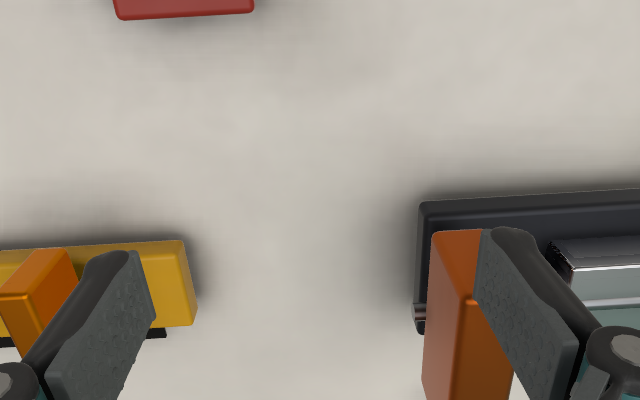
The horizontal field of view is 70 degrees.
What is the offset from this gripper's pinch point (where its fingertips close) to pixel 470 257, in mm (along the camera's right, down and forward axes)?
(68, 4, 65)

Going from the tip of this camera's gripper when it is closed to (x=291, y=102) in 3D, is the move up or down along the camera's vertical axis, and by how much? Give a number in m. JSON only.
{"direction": "up", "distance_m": 0.074}

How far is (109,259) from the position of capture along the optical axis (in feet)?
0.400

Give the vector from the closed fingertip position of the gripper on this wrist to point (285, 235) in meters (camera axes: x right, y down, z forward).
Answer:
(-0.019, 0.001, 0.151)

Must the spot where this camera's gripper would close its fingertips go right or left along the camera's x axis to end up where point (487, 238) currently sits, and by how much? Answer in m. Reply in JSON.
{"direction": "right", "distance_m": 0.048}

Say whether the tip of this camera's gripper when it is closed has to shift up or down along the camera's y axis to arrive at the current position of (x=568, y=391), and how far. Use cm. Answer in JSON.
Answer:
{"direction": "down", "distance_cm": 2.2}

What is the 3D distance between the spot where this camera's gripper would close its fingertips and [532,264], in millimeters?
59

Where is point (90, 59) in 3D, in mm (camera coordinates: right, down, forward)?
(-118, -72, 233)

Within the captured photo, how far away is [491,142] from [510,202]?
3.6cm

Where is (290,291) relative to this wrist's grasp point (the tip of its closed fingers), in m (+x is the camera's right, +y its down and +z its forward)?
(-0.018, 0.040, 0.172)

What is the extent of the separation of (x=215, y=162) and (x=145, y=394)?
206 mm

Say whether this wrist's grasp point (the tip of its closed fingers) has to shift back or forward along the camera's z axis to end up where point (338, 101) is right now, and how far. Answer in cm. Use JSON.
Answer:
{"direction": "forward", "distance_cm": 11.3}

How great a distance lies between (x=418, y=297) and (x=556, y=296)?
0.598ft

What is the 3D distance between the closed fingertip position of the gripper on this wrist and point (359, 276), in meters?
0.173

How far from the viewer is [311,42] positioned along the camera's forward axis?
0.763 ft

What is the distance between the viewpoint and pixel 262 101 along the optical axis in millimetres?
246

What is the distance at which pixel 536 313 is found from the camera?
10.0cm

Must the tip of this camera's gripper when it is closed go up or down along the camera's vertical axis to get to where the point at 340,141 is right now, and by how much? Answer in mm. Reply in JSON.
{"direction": "up", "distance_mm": 54}

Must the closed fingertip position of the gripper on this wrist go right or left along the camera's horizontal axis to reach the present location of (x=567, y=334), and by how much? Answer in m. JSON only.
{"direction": "right", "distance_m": 0.052}

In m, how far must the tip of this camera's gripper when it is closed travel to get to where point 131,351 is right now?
0.053
